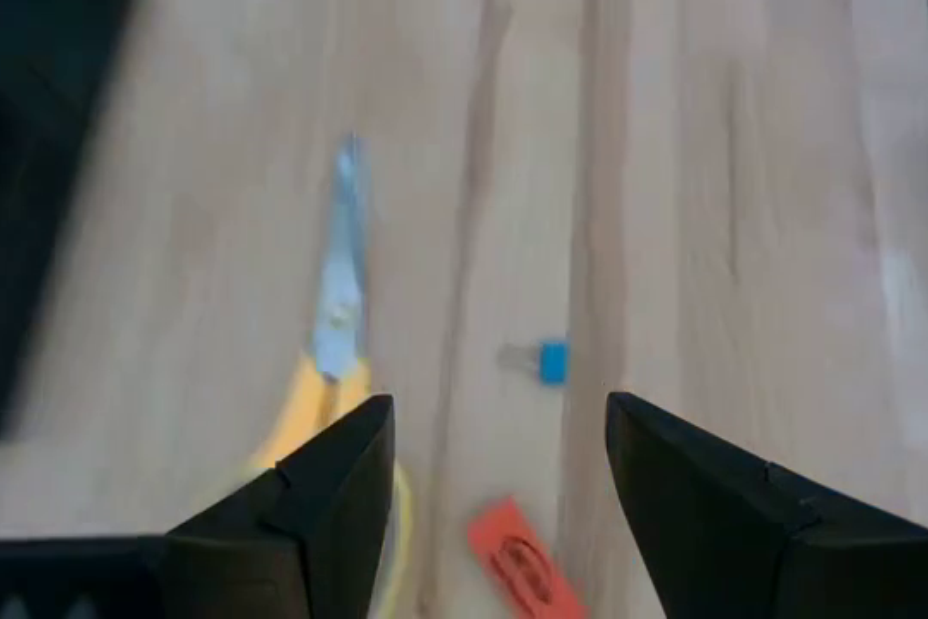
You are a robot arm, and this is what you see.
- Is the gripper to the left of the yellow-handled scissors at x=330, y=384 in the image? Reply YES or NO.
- NO
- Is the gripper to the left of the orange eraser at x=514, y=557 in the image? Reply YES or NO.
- YES
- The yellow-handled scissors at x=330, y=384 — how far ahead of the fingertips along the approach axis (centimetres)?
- 8.2 cm
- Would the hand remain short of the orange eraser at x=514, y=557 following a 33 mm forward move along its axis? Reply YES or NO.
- YES
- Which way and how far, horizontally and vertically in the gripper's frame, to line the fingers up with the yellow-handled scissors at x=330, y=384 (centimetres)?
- 5.1 cm to the left and 3.6 cm down
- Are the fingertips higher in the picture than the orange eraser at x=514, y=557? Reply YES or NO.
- YES
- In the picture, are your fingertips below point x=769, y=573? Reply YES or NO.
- NO
